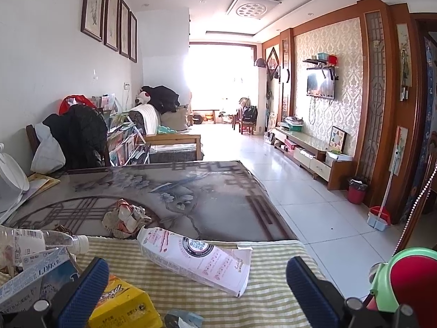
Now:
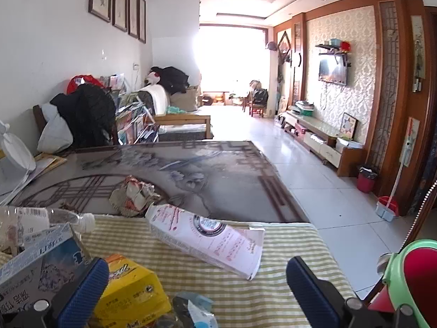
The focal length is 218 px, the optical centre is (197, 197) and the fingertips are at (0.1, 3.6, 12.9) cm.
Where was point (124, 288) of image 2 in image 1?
[118, 307]
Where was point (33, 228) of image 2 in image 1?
[30, 249]
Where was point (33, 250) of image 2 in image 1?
[32, 271]
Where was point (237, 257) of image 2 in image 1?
[225, 276]
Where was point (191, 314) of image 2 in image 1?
out of view
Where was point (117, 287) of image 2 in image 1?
[112, 306]
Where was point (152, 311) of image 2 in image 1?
[145, 327]
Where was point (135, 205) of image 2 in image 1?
[127, 227]
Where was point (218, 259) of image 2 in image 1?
[207, 278]
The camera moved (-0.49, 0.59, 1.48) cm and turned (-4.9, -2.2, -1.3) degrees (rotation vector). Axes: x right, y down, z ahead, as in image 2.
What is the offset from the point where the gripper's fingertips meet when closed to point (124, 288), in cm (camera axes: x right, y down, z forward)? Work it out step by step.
Same point in image 1: (118, 307)
Lens distortion: too large to triangulate
Estimated depth ≈ 13.9 cm
Right of the camera ≈ -5.2 cm
Down from the camera ≈ 6.5 cm
Offset = (right, down, depth) - fingertips = (-5.2, 6.5, 13.9) - (0.1, 3.6, 12.9) = (-5.3, 2.9, 1.0) cm
Between the fingers? no
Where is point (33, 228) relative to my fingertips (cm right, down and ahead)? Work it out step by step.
Same point in image 1: (30, 249)
Lens distortion: too large to triangulate
Estimated depth ≈ 23.7 cm
Right of the camera ≈ -22.9 cm
Down from the camera ≈ 4.4 cm
Offset = (right, down, depth) - fingertips = (-22.9, 4.4, 23.7) - (0.1, 3.6, 12.9) = (-23.0, 0.8, 10.8) cm
Between the fingers? no
